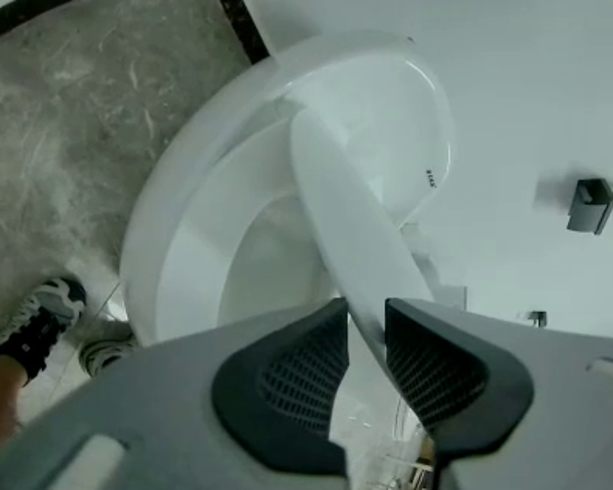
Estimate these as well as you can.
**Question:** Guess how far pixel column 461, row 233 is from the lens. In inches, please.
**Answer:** 34

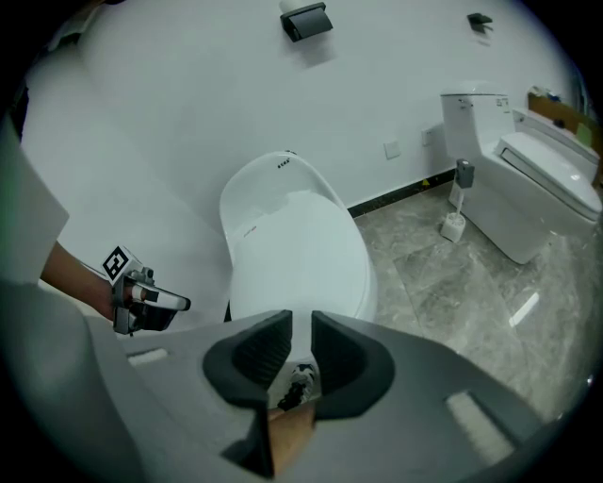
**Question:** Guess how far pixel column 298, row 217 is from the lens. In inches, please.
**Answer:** 16

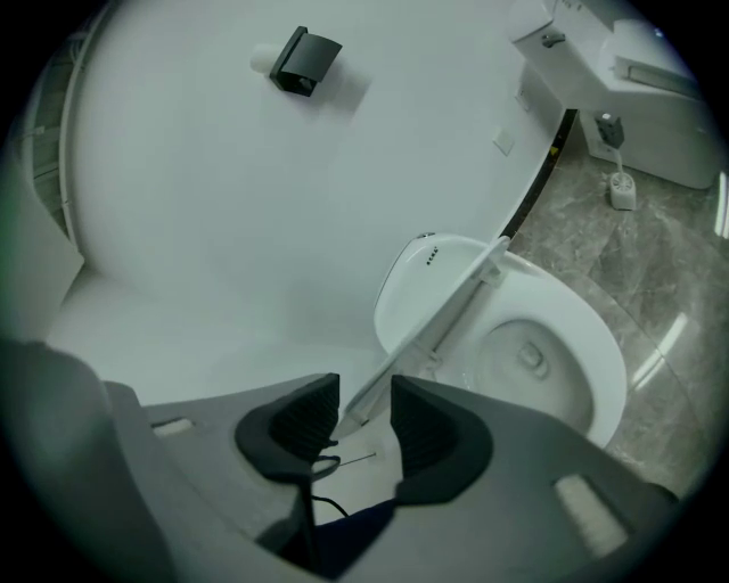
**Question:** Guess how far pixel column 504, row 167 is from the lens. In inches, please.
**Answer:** 20

